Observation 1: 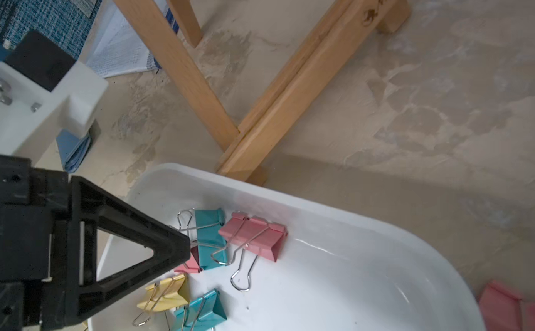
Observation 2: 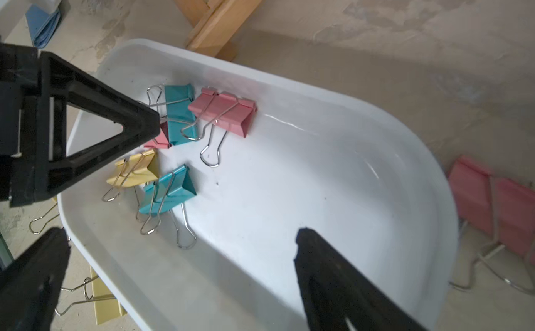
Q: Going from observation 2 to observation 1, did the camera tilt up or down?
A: up
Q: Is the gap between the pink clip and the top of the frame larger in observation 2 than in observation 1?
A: no
